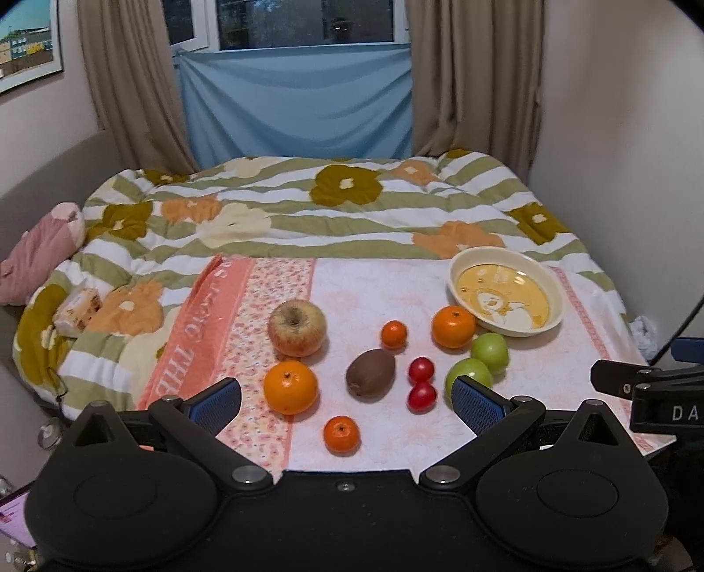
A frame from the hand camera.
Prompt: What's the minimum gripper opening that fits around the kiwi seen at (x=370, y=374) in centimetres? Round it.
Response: 6

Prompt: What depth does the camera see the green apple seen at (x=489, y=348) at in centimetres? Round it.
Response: 36

